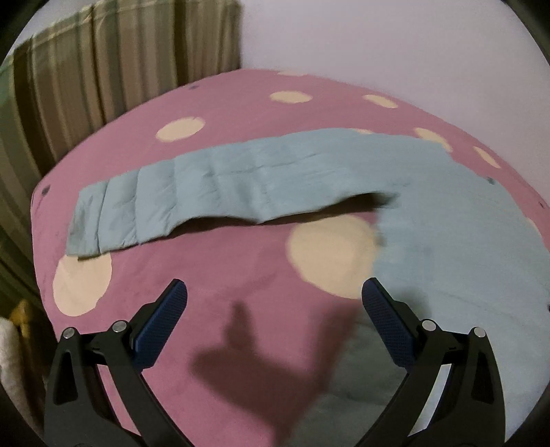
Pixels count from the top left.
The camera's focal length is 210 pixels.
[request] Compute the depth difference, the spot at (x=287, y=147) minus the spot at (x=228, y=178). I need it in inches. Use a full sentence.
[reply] The distance from the camera to the spot at (x=287, y=147) exceeds that to the spot at (x=228, y=178) by 2.0 inches.
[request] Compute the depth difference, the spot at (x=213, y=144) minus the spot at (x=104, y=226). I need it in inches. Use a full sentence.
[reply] The distance from the camera to the spot at (x=213, y=144) exceeds that to the spot at (x=104, y=226) by 5.2 inches.
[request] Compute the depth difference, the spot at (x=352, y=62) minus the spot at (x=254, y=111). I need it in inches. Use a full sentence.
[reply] The distance from the camera to the spot at (x=352, y=62) exceeds that to the spot at (x=254, y=111) by 7.0 inches.
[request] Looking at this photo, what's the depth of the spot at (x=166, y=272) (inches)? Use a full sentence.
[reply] From where the picture was taken, the spot at (x=166, y=272) is about 6.9 inches away.
